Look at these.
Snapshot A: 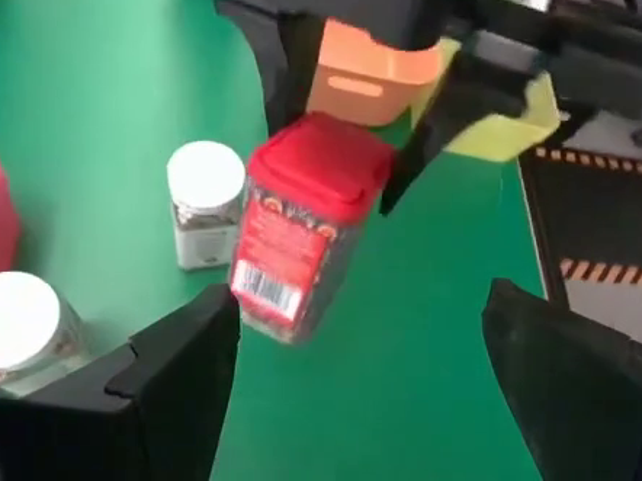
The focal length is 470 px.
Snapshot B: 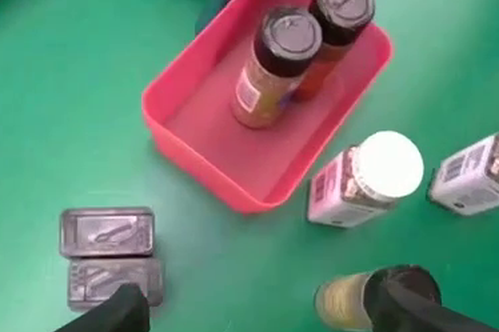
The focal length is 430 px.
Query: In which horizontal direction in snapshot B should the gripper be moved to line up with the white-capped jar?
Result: right
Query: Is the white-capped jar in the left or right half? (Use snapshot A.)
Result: left
